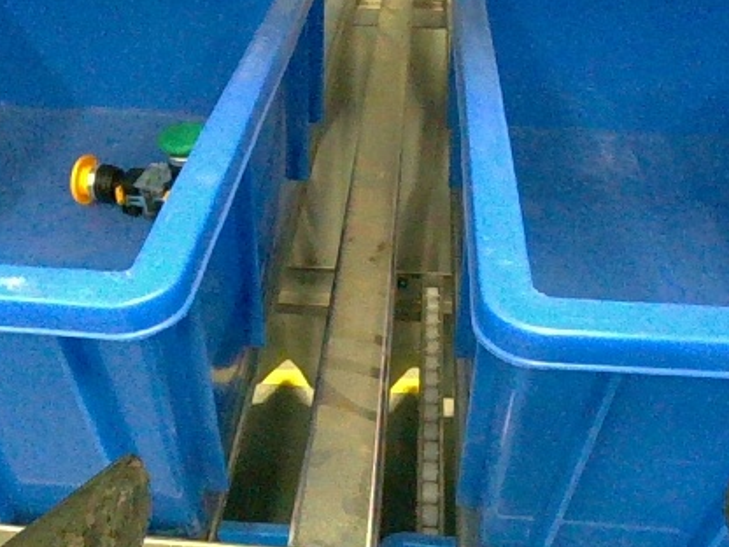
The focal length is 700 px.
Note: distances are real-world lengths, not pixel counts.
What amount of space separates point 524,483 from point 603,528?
0.05 meters

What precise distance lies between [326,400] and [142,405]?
131 mm

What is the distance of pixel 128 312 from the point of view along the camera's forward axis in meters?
0.22

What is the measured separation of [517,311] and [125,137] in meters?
0.52

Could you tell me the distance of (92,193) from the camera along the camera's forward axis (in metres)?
0.54

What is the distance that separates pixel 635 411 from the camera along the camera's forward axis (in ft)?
0.78

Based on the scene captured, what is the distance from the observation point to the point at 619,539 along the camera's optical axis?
0.986 ft

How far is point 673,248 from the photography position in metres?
0.54

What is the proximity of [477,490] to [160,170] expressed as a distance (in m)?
0.35

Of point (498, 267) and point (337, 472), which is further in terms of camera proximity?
point (337, 472)

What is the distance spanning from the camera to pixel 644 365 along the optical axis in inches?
8.27

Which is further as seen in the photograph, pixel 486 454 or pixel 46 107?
pixel 46 107

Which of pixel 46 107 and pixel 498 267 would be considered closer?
pixel 498 267

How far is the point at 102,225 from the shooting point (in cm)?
53.4

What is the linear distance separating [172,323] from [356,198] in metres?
0.30

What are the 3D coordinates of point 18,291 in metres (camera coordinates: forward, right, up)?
(0.217, -0.108, -0.006)

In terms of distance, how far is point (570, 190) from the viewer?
0.60 metres

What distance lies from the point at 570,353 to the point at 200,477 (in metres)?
0.19

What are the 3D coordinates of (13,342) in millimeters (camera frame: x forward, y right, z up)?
(242, -123, -24)

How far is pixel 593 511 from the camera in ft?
0.94

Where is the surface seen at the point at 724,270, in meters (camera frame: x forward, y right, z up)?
(0.514, 0.264, 0.002)

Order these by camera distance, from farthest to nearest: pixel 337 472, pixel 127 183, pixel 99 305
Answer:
pixel 127 183
pixel 337 472
pixel 99 305

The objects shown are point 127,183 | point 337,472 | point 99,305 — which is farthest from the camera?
point 127,183
